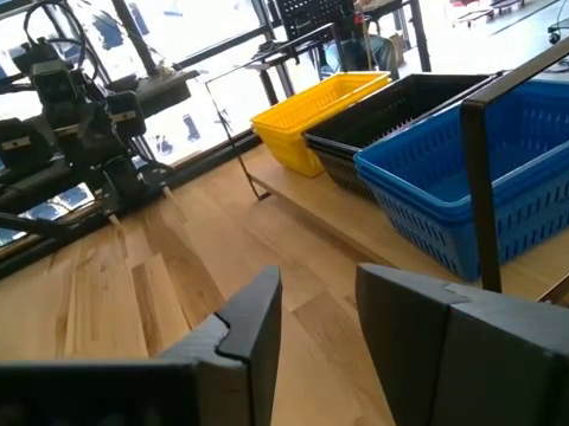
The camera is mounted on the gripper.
Q1. How far is point (478,176) from where the picture was taken? Give it in inches. Roughly is fine. Spell it out.
A1. Seven inches

Q2. What's the camera's distance to point (400,130)? Give it in inches. Roughly is fine. Spell it out.
A2. Eleven inches

Q3. Which of these is closer to the viewer: point (223,34) or point (318,227)?
A3. Point (318,227)

